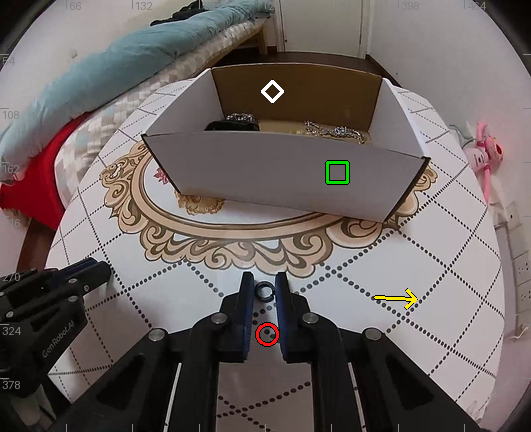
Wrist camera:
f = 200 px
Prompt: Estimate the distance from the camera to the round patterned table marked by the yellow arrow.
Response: 11.0cm.

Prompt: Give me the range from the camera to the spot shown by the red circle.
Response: 11.4cm.

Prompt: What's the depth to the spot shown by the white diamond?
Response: 17.6cm.

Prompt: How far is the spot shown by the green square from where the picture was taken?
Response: 10.7cm.

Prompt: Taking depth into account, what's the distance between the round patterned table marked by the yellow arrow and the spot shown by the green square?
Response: 10.6cm.

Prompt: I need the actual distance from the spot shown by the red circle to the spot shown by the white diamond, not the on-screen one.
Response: 21.2cm.

